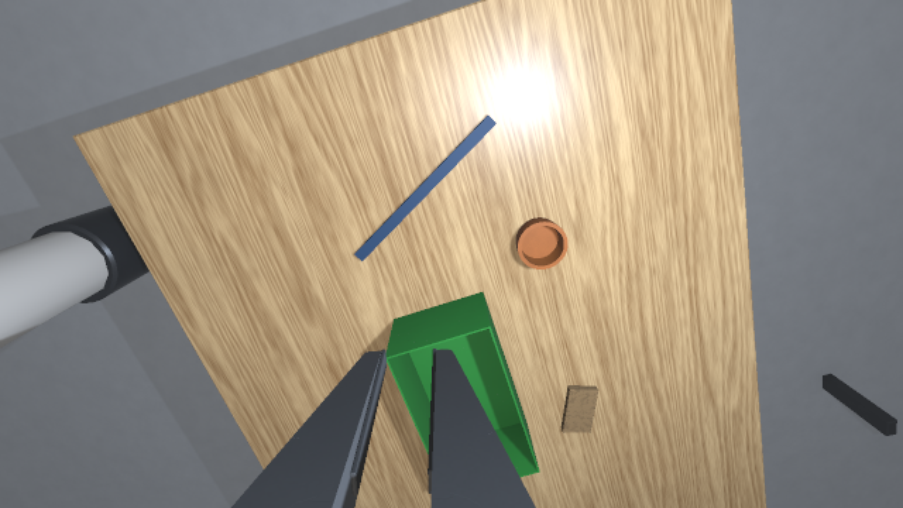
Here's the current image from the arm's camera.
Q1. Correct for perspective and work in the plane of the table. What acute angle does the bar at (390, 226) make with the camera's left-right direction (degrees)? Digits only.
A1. 45

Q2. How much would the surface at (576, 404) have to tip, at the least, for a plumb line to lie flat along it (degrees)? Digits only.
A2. 89

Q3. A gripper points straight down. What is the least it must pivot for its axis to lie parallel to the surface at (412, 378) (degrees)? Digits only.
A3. 2

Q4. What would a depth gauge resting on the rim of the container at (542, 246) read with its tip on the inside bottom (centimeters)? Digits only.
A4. 2.1

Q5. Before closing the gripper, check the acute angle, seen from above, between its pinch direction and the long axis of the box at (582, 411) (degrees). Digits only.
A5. 86

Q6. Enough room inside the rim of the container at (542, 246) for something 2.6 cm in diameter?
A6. Yes

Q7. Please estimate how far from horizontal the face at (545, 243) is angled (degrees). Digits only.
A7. 0

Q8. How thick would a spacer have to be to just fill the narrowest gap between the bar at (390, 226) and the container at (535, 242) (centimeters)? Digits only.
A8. 9.6

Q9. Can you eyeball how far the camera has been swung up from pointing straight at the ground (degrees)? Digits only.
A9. 20

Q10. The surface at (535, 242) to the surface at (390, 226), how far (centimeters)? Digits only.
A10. 15.8

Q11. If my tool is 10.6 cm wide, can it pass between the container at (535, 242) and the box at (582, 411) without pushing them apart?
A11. Yes

